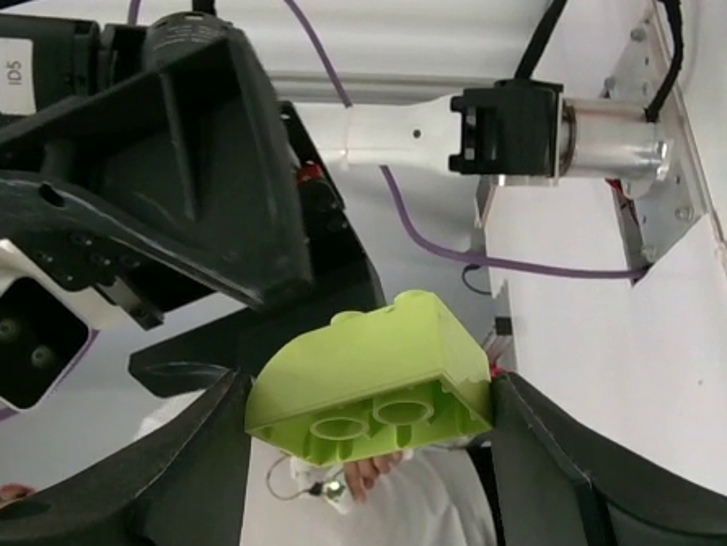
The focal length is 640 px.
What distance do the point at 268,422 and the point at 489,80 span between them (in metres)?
0.90

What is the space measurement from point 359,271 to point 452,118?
0.30 meters

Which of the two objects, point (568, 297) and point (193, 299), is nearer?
point (193, 299)

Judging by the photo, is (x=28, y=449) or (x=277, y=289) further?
(x=28, y=449)

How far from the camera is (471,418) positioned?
0.14m

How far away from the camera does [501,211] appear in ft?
3.34

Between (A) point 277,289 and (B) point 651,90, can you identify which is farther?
(B) point 651,90

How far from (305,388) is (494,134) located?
1.315 ft

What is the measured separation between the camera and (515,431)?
115mm

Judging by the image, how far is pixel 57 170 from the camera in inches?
6.82

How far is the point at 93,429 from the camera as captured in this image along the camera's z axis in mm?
2240

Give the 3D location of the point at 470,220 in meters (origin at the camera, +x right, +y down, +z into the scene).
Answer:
(0.206, -0.100, 1.232)

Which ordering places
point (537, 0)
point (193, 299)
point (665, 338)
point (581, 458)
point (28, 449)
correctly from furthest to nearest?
point (28, 449) → point (537, 0) → point (665, 338) → point (193, 299) → point (581, 458)

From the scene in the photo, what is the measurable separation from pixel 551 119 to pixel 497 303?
588 mm

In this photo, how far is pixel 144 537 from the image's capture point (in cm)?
7.4

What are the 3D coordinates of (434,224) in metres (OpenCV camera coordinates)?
(0.139, -0.095, 1.253)

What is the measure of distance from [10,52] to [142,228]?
0.14 m

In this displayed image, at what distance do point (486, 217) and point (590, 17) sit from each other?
48.0 centimetres

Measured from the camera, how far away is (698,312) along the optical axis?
459mm

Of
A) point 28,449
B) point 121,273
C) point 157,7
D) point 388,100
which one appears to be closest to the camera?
point 121,273

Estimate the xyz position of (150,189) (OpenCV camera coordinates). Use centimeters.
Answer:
(-5.5, -2.1, 16.7)

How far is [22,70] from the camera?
248 millimetres

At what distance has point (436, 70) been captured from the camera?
36.90 inches
